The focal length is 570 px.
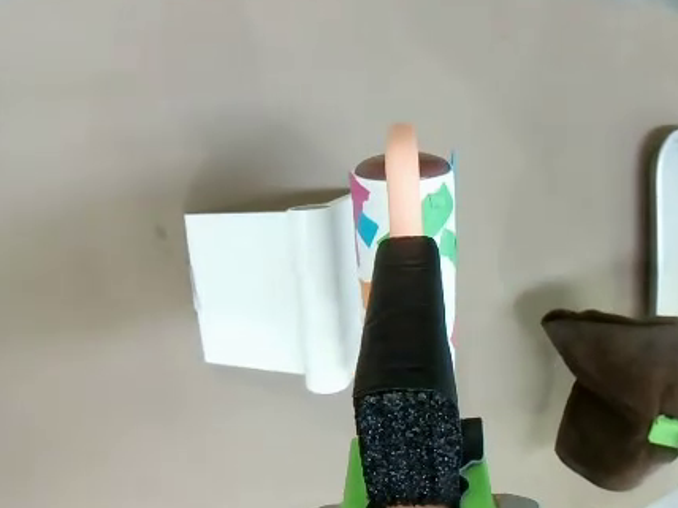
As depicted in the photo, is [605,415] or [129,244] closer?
[129,244]

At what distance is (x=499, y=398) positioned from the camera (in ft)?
1.588

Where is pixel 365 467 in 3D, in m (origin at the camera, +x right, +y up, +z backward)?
(0.005, -0.041, -0.105)

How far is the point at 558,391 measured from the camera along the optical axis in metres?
0.510

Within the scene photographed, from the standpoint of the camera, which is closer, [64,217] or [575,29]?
[64,217]

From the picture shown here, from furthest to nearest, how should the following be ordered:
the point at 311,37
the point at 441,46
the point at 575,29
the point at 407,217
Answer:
the point at 575,29
the point at 441,46
the point at 311,37
the point at 407,217

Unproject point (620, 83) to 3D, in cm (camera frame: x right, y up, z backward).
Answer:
(26.6, 16.6, -48.7)

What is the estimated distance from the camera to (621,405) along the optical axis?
1.249 ft

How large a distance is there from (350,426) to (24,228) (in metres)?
0.280

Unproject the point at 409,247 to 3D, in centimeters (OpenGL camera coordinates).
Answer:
(2.0, 0.2, -16.5)

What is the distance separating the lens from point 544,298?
0.485 m

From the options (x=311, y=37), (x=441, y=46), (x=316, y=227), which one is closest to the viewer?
(x=316, y=227)

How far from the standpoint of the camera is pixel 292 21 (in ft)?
1.225

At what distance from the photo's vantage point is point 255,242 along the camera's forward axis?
34.4 centimetres

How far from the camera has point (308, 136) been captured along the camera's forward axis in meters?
0.390

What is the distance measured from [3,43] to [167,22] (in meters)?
0.109

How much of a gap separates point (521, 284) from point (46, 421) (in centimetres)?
39.0

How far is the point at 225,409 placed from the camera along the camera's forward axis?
1.301ft

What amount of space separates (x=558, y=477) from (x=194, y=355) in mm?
393

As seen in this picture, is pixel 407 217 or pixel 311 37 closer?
pixel 407 217

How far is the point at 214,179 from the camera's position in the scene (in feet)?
1.218

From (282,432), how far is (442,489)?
32.9 centimetres

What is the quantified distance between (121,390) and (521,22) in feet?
1.384
